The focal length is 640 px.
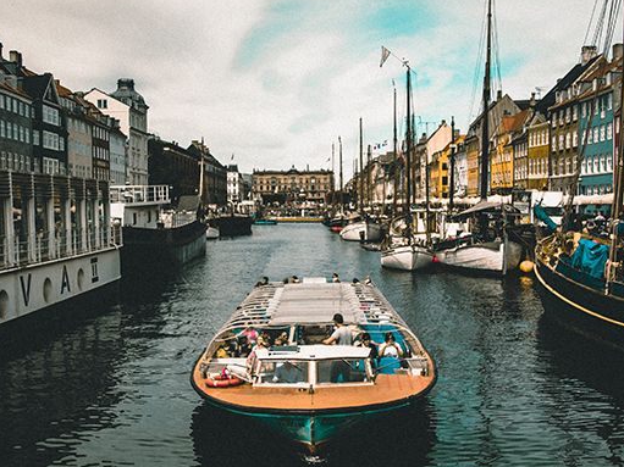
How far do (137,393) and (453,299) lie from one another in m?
24.0

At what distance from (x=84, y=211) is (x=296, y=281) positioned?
18.5 m

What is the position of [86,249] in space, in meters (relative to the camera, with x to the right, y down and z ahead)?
(-13.53, 0.95, 38.65)

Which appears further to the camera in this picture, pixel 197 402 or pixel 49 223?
pixel 49 223

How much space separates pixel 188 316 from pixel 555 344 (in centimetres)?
1891

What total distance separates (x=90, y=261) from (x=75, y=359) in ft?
48.3

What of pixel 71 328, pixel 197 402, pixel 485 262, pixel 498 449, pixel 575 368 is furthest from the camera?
pixel 485 262

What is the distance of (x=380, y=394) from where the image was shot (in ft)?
47.6

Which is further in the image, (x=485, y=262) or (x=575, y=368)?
(x=485, y=262)

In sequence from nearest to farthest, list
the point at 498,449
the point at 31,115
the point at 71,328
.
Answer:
1. the point at 498,449
2. the point at 71,328
3. the point at 31,115

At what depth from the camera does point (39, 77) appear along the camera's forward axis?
2922 inches

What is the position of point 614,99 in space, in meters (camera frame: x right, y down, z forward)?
(33.33, -14.79, 70.64)

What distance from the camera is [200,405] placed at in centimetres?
1952

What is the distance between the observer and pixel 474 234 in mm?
58153

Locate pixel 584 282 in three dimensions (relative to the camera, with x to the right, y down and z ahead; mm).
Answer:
(11581, 2076, 27405)

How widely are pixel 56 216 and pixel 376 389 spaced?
39491mm

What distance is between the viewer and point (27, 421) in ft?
58.5

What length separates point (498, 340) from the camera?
93.1 feet

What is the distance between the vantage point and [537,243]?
37693mm

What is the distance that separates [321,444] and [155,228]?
47926 millimetres

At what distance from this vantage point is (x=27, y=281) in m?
29.2

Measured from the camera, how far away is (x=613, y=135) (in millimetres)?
72441

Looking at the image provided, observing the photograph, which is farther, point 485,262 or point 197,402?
point 485,262
